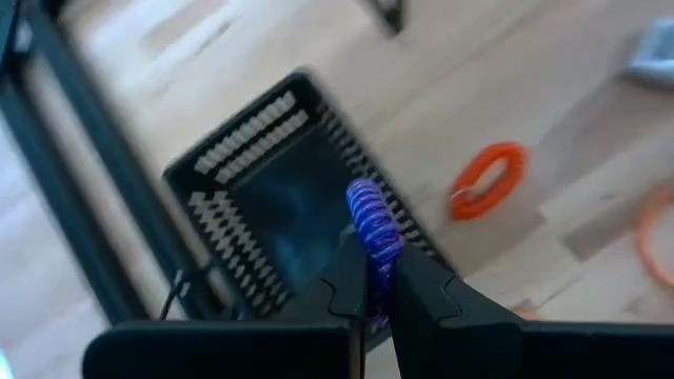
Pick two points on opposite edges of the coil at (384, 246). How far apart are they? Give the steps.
Physical size ≈ 1.1 cm
Edge pixels: (364, 251), (403, 242)
Size in the image = √((403 − 364)² + (251 − 242)²) = 40 px
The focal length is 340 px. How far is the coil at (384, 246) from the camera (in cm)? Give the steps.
Distance from the camera = focal length × physical size ÷ size in the image = 340 × 1.1 ÷ 40 = 9.4 cm
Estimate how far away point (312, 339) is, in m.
0.035
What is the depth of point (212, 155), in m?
0.220
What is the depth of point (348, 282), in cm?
7.1
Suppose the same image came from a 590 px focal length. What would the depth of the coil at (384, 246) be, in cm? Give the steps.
Distance from the camera = focal length × physical size ÷ size in the image = 590 × 1.1 ÷ 40 = 16.2 cm
